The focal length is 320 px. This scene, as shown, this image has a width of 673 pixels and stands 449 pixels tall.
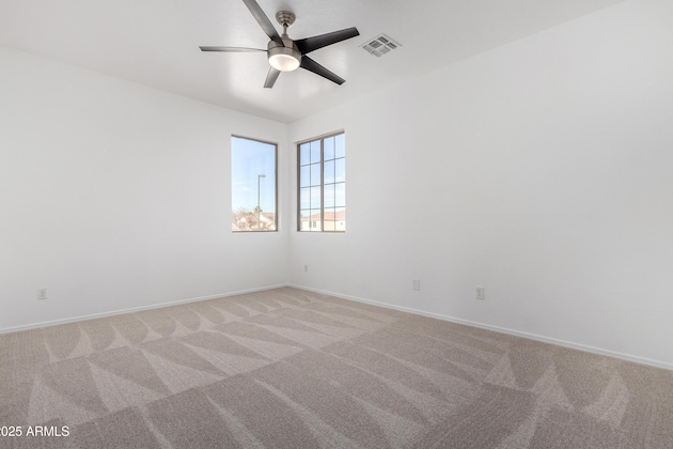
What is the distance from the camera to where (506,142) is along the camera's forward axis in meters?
3.33

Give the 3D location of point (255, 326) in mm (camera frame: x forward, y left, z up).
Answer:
(3512, 877, -1108)

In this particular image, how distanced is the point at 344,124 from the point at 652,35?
3.35 metres

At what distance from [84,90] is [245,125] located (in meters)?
2.11

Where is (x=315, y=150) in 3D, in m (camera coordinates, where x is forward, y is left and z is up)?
(5.56, 0.36, 1.28)

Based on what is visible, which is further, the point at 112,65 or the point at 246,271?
the point at 246,271

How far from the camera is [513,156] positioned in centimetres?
328

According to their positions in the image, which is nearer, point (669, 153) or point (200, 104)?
point (669, 153)

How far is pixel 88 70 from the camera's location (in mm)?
3787

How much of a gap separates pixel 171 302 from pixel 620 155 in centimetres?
524

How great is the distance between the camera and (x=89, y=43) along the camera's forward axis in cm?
322

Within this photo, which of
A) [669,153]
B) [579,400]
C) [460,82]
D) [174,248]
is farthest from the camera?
[174,248]

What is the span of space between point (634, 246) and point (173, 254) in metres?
5.05

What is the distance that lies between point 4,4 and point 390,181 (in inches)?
160

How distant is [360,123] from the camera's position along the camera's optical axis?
4.70 metres

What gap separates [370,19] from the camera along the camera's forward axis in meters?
2.87

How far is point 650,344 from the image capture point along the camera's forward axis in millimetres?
2585

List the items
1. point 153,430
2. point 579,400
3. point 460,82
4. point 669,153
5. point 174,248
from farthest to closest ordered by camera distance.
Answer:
1. point 174,248
2. point 460,82
3. point 669,153
4. point 579,400
5. point 153,430

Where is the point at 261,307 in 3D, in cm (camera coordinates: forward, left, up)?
(433, 101, -111)

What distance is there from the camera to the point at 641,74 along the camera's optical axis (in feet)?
8.66

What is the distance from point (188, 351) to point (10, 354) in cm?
148

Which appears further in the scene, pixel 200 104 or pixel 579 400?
pixel 200 104

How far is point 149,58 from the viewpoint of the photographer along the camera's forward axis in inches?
138
